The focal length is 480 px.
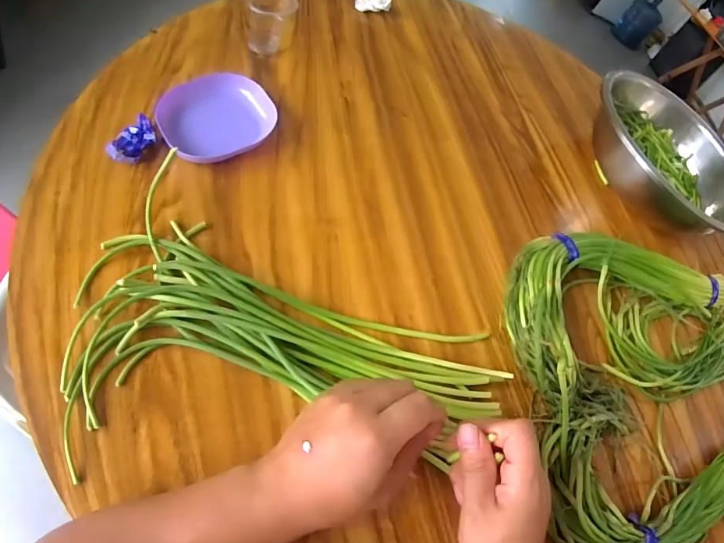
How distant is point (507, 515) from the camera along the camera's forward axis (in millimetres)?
269

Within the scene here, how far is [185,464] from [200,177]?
281 millimetres

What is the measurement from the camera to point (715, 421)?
483 mm

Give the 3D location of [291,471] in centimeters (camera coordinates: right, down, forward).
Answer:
(-4.8, 12.1, 28.0)

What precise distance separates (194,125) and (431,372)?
1.207 feet

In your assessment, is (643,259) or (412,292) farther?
(643,259)

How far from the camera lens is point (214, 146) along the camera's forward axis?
48.7 cm

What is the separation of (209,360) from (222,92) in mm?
315

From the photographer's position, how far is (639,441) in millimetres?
436

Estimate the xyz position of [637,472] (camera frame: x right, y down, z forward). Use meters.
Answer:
(0.286, 0.213, 0.415)

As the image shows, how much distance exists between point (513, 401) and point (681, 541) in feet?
0.84

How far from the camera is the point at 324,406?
302mm

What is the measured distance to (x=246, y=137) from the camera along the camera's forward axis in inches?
19.78

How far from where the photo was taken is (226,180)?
1.612ft

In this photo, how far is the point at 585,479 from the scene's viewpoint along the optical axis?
36.0 centimetres

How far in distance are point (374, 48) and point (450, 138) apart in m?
0.21

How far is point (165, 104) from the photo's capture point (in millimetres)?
513

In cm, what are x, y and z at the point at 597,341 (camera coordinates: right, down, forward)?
(26.6, 7.7, 49.4)

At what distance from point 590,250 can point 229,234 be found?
39.8cm
